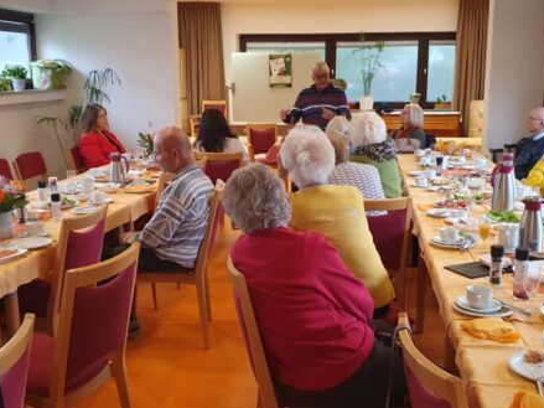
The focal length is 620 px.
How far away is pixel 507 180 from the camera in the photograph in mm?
3201

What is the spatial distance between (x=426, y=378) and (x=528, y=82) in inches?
227

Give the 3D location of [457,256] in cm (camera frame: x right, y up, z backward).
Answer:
(75, -21, -252)

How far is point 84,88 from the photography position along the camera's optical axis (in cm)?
703

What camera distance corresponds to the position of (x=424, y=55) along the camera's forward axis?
9.62 m

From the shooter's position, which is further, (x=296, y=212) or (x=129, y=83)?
(x=129, y=83)

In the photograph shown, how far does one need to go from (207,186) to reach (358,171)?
82 cm

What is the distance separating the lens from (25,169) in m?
5.64

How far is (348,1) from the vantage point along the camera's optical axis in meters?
9.26

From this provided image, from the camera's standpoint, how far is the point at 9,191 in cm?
282

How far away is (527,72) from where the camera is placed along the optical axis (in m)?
6.32

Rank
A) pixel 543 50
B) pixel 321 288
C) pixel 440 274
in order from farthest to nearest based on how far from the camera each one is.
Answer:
pixel 543 50 → pixel 440 274 → pixel 321 288

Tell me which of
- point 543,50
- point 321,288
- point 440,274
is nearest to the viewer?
point 321,288

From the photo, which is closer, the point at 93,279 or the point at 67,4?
the point at 93,279

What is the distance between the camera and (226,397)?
2.88 meters

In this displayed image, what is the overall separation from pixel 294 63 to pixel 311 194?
7141mm

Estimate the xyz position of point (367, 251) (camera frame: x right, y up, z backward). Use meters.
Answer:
(0.40, -0.20, -2.58)

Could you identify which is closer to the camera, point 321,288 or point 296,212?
point 321,288

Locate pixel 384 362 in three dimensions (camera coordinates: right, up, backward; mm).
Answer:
(357, -503, -1968)

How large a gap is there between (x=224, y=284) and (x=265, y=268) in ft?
8.22

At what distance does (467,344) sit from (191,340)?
2087 mm

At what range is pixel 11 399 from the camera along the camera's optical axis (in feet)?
4.97

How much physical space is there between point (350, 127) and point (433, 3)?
6.05 meters
